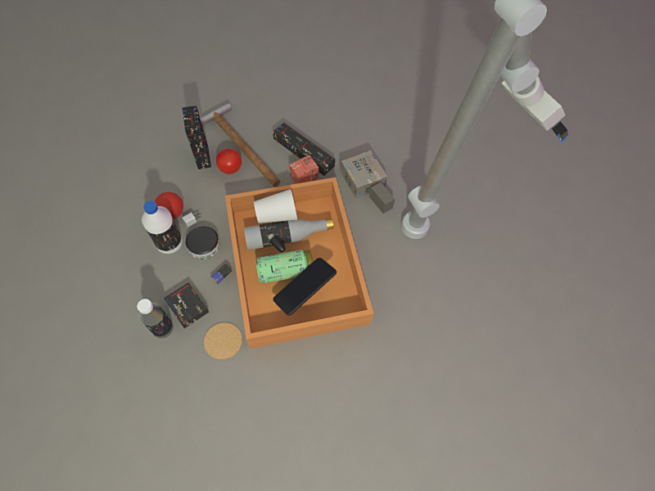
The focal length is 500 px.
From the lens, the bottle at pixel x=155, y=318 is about 111 centimetres away.
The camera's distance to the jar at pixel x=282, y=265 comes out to 123 centimetres.
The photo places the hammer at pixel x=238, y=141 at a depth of 147 centimetres.
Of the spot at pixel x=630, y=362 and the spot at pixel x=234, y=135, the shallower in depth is the spot at pixel x=630, y=362.
